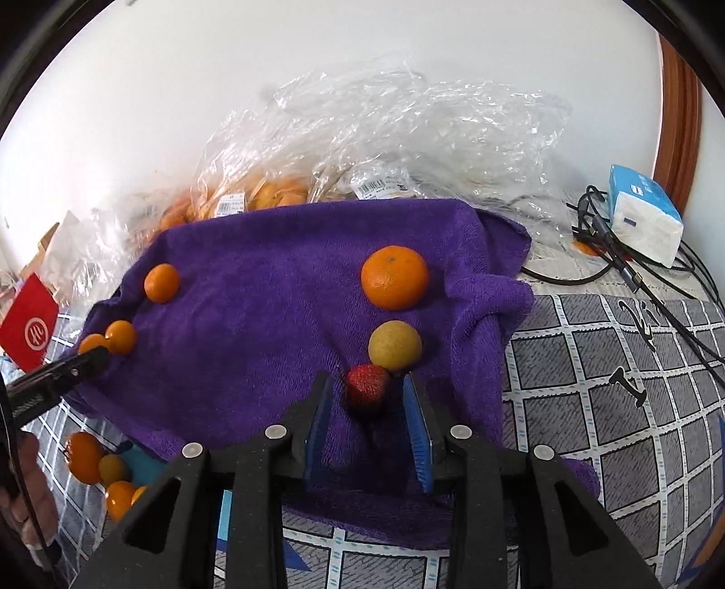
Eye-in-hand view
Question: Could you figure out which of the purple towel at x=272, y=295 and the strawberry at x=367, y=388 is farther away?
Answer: the purple towel

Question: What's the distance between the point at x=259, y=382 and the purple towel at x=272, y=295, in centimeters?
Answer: about 7.4 centimeters

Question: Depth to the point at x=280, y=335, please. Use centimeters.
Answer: about 17.3 centimeters

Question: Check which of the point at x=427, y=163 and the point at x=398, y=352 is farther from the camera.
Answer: the point at x=427, y=163

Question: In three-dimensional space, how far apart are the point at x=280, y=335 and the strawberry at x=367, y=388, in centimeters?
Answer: about 7.9 centimeters

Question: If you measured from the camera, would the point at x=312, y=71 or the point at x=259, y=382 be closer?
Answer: the point at x=259, y=382

